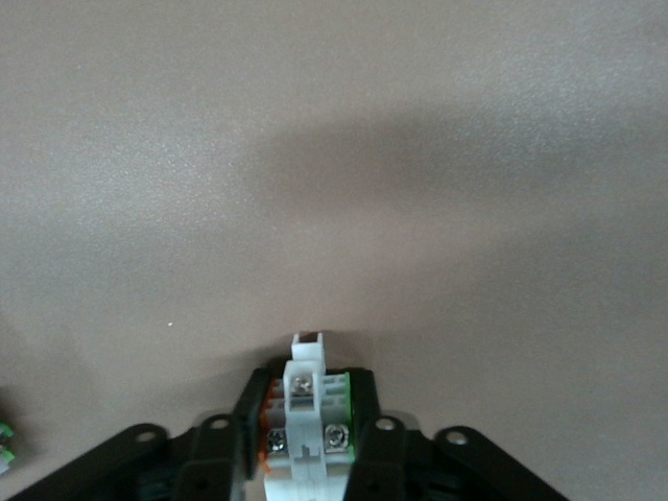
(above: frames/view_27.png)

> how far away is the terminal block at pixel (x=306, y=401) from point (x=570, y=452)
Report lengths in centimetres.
It's about 12.0cm.
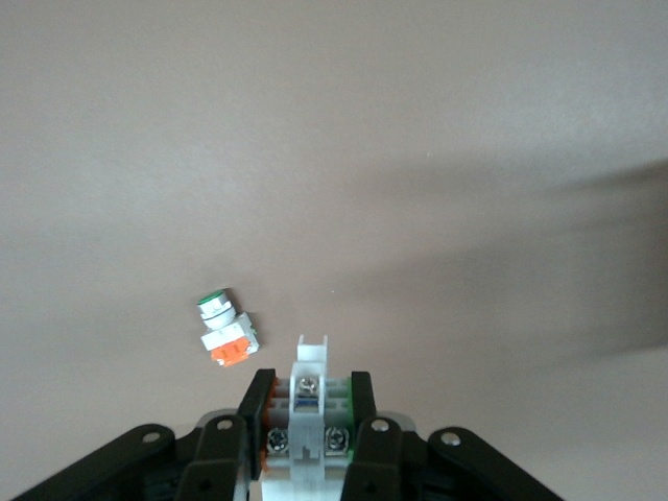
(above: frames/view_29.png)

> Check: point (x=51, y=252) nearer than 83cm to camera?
yes
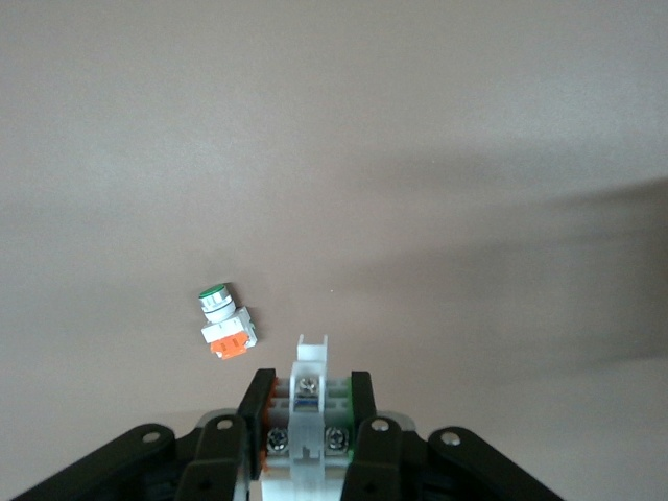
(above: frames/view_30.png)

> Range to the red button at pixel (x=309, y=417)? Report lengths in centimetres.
Its depth is about 12.3cm.
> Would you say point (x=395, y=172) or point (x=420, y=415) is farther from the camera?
It's point (x=420, y=415).
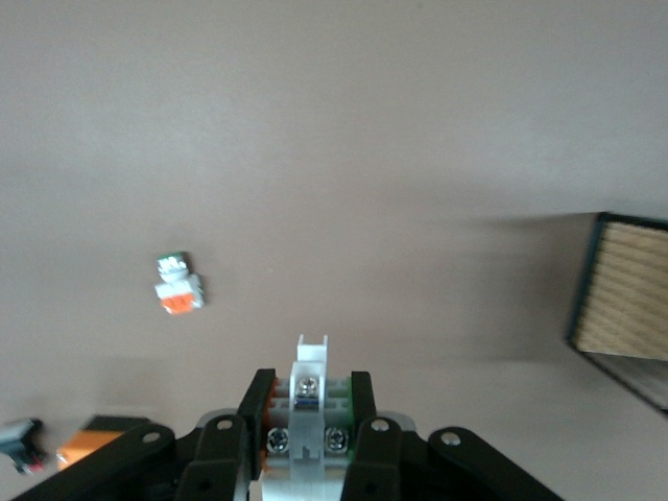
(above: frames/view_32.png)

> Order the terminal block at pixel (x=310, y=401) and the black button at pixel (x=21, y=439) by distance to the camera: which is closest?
The terminal block is closest.
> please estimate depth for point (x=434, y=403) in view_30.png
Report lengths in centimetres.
40.9cm.
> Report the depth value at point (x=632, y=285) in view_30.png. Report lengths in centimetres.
It's 38.0cm away.
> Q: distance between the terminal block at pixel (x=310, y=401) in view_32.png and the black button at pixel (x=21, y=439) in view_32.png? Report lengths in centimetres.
Just about 52.9cm.
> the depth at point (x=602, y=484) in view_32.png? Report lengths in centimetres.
Estimated at 52.1cm.
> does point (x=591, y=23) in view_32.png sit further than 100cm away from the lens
no
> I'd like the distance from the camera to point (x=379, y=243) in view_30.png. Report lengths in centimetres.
37.2cm or so.
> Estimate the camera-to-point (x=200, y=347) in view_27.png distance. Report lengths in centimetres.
I'd say 15.6cm.
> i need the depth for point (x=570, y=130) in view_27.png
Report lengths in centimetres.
The depth is 14.1cm.
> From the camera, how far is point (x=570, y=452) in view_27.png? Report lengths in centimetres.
The depth is 16.8cm.
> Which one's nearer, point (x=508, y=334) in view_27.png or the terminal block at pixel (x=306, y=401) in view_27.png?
The terminal block at pixel (x=306, y=401) in view_27.png is the nearer one.
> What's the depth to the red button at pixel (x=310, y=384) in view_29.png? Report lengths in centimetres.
Its depth is about 13.1cm.
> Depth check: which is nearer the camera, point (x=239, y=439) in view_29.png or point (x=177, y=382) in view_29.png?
Point (x=239, y=439) in view_29.png.
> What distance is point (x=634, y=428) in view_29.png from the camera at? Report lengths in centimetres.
The camera is 40.1cm from point (x=634, y=428) in view_29.png.
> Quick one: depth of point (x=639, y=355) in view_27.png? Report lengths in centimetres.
That's 15.9cm.
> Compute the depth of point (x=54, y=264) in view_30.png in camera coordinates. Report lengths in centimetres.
Maybe 37.6cm.
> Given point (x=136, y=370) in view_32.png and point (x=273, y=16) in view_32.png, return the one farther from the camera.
I think point (x=136, y=370) in view_32.png.
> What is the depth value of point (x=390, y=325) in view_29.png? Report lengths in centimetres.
Maybe 38.0cm.
